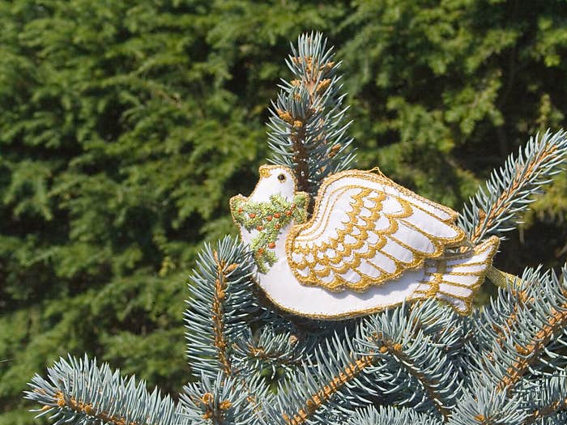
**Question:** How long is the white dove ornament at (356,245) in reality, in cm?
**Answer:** ~15.3cm

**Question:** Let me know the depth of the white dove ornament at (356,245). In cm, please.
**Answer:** ~60.2cm

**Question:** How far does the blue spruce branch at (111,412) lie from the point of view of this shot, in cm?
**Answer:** ~50.2cm

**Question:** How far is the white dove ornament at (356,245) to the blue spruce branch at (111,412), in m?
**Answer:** ~0.177m

